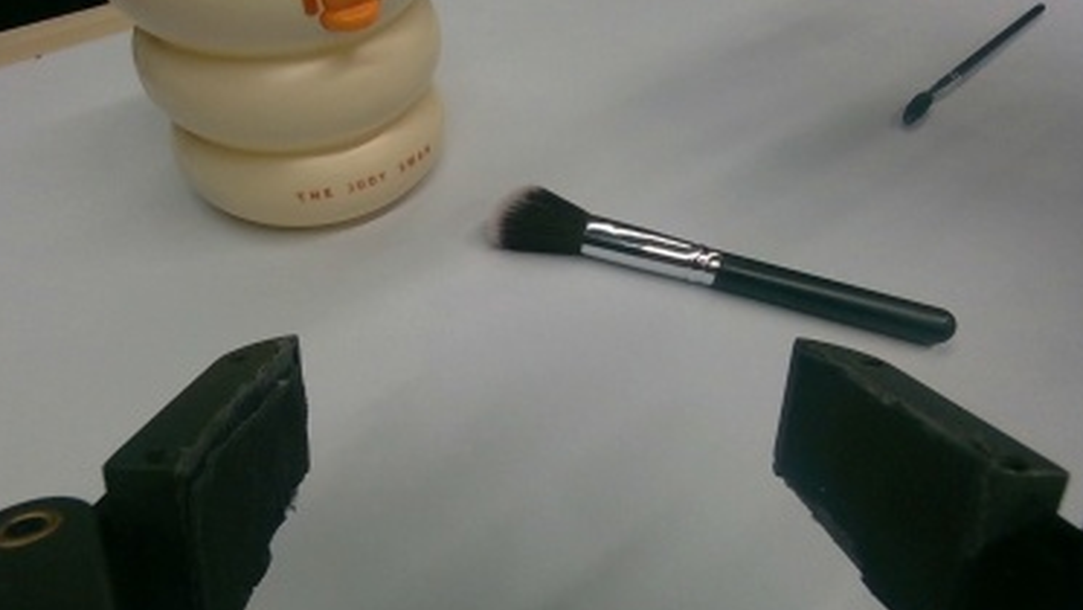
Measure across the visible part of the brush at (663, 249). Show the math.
Physical size ≈ 14.9 cm
Opposite edges: (499, 212), (949, 315)
Size in pixels = √((949 - 499)² + (315 - 212)²) = 462 px
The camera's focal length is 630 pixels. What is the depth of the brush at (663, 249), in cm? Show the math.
Distance = focal length · physical size / size in pixels = 630 · 14.9 / 462 = 20.3 cm
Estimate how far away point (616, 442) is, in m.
0.180
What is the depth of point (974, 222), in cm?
24.1
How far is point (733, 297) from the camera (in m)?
0.215
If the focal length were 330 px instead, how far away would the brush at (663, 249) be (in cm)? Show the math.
Distance = focal length · physical size / size in pixels = 330 · 14.9 / 462 = 10.6 cm
